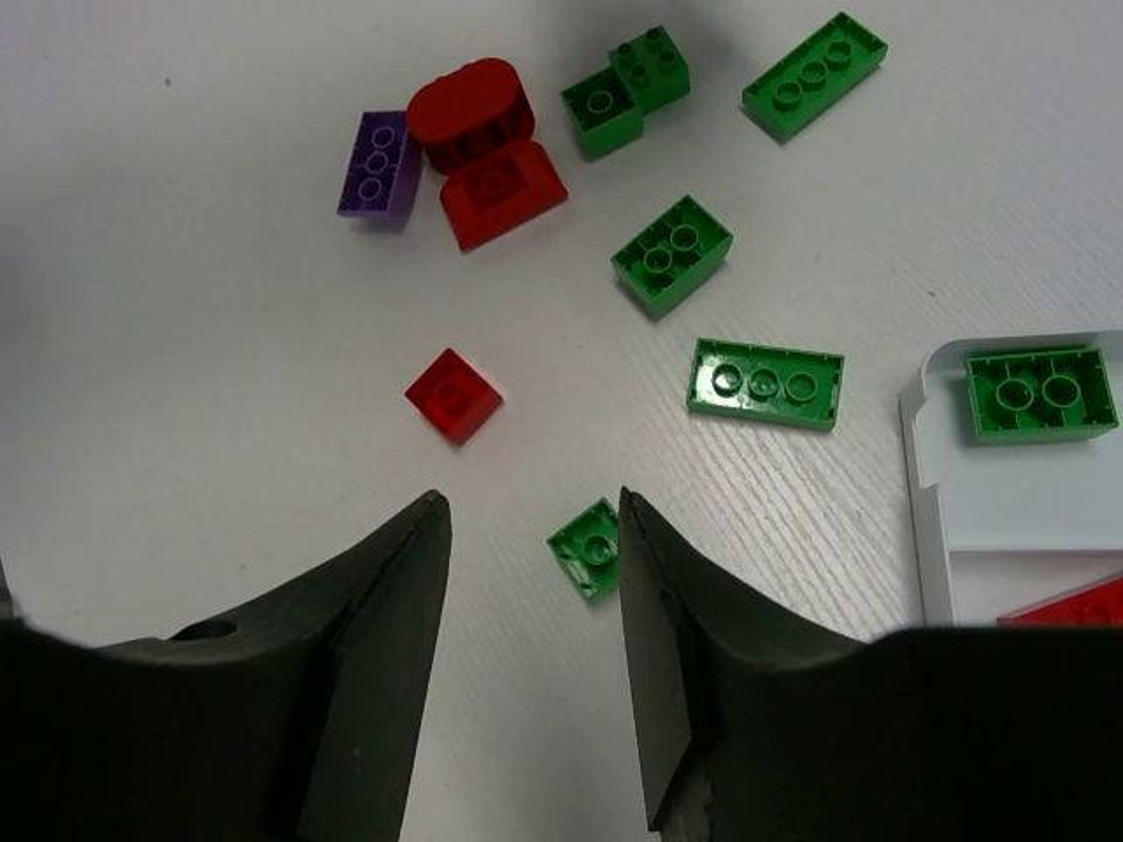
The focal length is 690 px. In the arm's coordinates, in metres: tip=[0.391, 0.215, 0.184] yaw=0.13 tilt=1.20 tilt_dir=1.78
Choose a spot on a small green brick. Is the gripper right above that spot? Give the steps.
Small green brick: pixel (586, 548)
Going straight down, the gripper lands at: (624, 580)
Error right in the image: about -0.014 m
Error up in the image: about 0.012 m
Image right, in the arm's axes = (cos(yaw), sin(yaw)) = (cos(0.13), sin(0.13)) = (0.992, 0.130)
Image up, in the arm's axes = (-sin(yaw), cos(yaw)) = (-0.130, 0.992)
Move = error right * image right + error up * image up = -0.014 * (0.992, 0.130) + 0.012 * (-0.130, 0.992) = (-0.015, 0.010) m
New position = tip + move = (0.391, 0.215) + (-0.015, 0.010) = (0.376, 0.225) m
Distance to move = sqrt((-0.015)^2 + 0.010^2) = 0.018 m
Lined up (within 0.02 m)? 0.018 < 0.02, so yes
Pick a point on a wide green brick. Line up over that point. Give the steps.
Wide green brick: pixel (1041, 390)
Going straight down, the gripper lands at: (624, 580)
Error right in the image: about 0.167 m
Error up in the image: about 0.067 m
Image right, in the arm's axes = (cos(yaw), sin(yaw)) = (cos(0.13), sin(0.13)) = (0.992, 0.130)
Image up, in the arm's axes = (-sin(yaw), cos(yaw)) = (-0.130, 0.992)
Move = error right * image right + error up * image up = 0.167 * (0.992, 0.130) + 0.067 * (-0.130, 0.992) = (0.157, 0.088) m
New position = tip + move = (0.391, 0.215) + (0.157, 0.088) = (0.548, 0.303) m
Distance to move = sqrt(0.157^2 + 0.088^2) = 0.180 m
Lined up before moving (within 0.02 m)? 0.180 >= 0.02, so no
